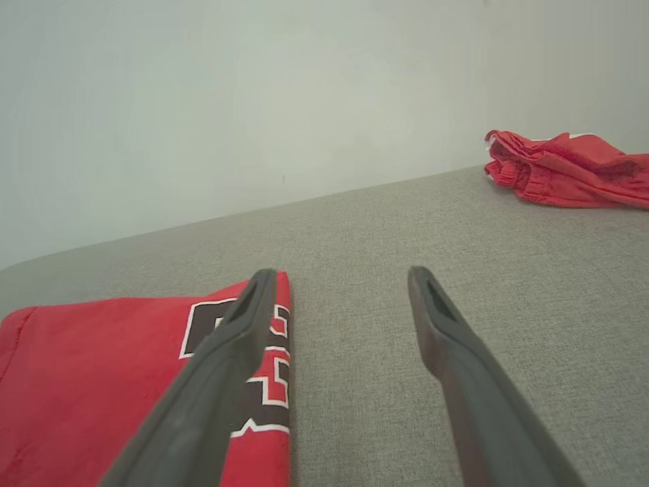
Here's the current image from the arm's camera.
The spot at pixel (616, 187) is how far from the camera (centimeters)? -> 28.0 centimeters
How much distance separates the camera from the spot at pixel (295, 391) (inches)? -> 7.9 inches
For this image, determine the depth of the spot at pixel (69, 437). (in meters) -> 0.181 meters
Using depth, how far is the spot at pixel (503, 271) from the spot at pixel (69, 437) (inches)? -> 11.8 inches
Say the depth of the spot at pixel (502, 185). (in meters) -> 0.348 meters
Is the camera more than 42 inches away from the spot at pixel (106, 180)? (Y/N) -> N
